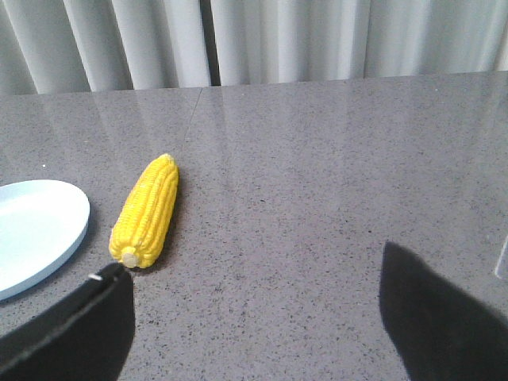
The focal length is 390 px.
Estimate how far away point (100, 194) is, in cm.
49.6
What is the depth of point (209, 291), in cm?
36.1
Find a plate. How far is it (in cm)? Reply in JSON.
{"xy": [44, 213], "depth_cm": 46.4}
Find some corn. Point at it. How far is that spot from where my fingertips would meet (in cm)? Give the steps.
Where the fingertips would meet: pixel (261, 288), depth ≈ 11.7 cm
Corn: pixel (140, 229), depth ≈ 36.9 cm
Forward = object depth - fingertip depth = 36.9 - 11.7 = 25.2 cm
Right of the fingertips ≈ -10.8 cm
Down from the fingertips ≈ 1.4 cm
Total distance = √(forward² + right² + down²) = √(25.2² + (-10.8)² + 1.4²) = 27.5 cm
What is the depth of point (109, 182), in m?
0.519
